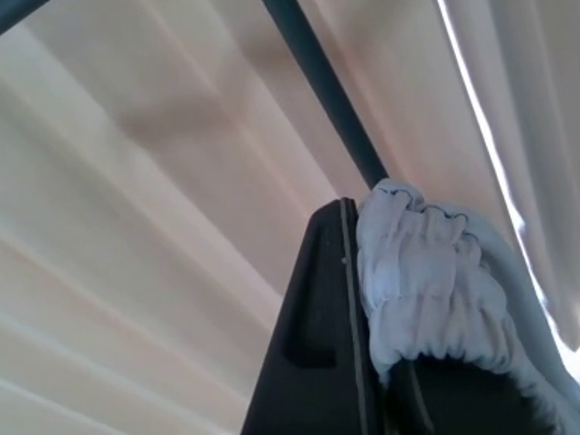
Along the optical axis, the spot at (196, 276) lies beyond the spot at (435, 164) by 11 centimeters.
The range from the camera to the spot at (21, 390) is 95 centimeters.
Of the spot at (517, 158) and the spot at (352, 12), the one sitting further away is the spot at (517, 158).
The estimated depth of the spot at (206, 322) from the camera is 91 centimeters.
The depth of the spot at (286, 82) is 61 centimeters.
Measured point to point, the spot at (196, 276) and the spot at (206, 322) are 12 centimeters apart.
